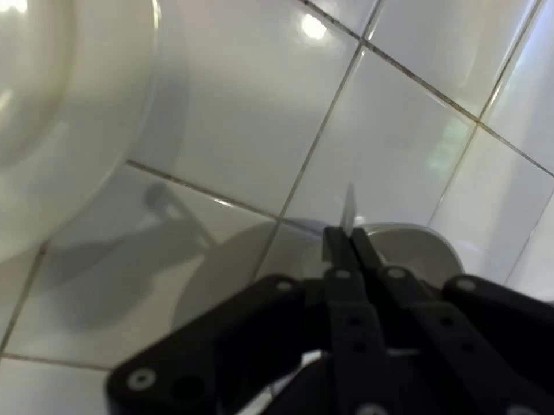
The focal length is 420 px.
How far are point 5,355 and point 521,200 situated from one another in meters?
0.368

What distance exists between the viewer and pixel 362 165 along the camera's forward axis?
267 mm

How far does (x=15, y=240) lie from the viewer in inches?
6.96

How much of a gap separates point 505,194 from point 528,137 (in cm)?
4.6

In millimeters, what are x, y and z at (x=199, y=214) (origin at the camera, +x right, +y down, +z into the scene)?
(-42, 4, 231)

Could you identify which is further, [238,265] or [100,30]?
[238,265]

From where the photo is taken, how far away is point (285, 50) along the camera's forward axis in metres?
0.224

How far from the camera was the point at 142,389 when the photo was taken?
0.082 metres

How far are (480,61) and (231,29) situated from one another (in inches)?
6.85

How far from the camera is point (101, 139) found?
181mm

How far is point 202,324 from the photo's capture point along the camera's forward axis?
0.103 m

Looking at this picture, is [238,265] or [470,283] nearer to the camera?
[470,283]

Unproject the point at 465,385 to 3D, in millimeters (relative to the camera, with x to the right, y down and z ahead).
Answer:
(35, 33, 78)

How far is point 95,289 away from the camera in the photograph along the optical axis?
0.717ft

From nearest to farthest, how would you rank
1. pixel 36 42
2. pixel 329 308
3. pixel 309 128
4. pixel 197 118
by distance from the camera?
pixel 329 308
pixel 36 42
pixel 197 118
pixel 309 128

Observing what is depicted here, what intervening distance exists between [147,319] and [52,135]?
0.112 meters

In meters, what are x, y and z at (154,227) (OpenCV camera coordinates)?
(-0.064, 0.011, 0.222)

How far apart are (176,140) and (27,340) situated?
126 millimetres

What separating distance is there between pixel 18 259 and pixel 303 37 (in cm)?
18.1

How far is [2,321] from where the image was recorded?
0.204 m

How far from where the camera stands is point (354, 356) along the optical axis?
8.6cm

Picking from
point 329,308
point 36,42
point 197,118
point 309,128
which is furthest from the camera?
point 309,128

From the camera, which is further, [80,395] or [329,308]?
[80,395]
